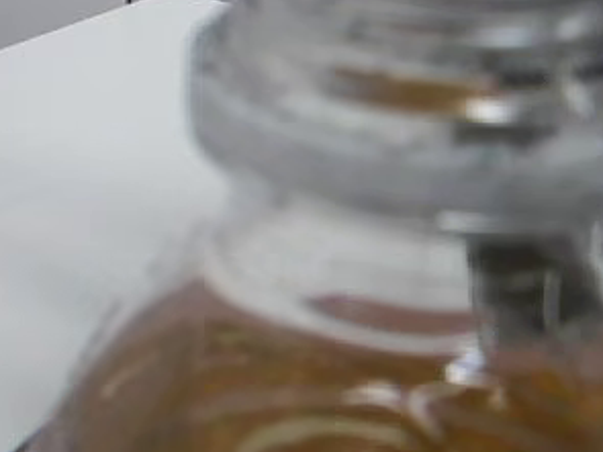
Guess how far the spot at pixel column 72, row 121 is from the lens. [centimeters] 51 cm
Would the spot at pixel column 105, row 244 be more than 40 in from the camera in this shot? no
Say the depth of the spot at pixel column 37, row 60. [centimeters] 58 cm
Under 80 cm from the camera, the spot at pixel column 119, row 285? yes
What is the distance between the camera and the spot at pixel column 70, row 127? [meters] 0.50 m
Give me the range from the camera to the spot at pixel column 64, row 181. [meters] 0.45 m
